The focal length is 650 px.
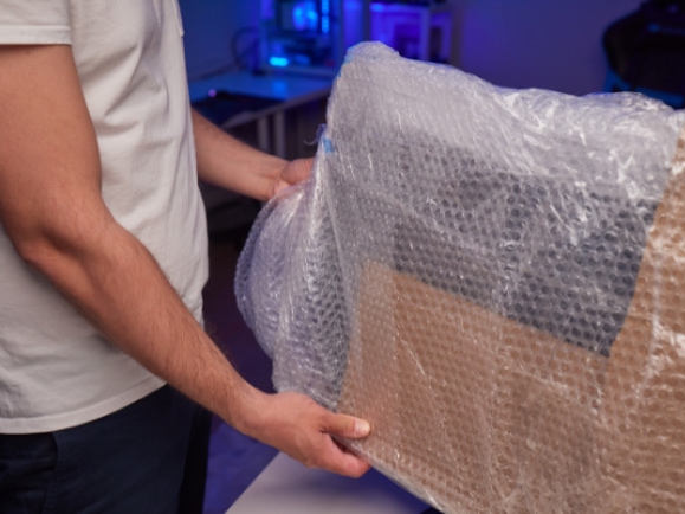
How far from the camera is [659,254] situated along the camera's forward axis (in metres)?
0.46

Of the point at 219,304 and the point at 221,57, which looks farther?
the point at 221,57

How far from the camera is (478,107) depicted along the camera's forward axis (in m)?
0.55

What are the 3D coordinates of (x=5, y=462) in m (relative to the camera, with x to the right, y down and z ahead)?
(-0.37, 0.23, 0.72)

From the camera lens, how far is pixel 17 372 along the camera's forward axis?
0.69m

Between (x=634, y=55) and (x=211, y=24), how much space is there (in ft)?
6.40

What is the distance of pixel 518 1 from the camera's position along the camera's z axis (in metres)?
3.52

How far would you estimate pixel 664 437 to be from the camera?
1.58 ft

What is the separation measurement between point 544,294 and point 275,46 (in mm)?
2913

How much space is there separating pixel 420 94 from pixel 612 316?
26 centimetres

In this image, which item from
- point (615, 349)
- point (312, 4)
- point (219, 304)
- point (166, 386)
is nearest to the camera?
point (615, 349)

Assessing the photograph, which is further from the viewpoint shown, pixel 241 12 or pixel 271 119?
pixel 241 12

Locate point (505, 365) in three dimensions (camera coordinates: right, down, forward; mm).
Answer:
(138, 92, 554)

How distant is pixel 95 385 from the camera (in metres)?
0.72

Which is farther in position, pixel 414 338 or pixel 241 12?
pixel 241 12

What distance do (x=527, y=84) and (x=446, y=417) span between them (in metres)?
3.41

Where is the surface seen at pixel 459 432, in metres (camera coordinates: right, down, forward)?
(0.11, 0.16, 0.60)

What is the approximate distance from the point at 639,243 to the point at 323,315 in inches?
12.6

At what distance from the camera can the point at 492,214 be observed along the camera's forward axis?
0.54 metres

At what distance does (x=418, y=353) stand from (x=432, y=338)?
0.08 ft

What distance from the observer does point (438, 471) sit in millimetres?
621

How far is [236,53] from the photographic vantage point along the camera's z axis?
10.7ft

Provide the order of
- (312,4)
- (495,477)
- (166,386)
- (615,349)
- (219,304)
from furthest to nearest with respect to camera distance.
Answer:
(312,4) > (219,304) > (166,386) > (495,477) > (615,349)
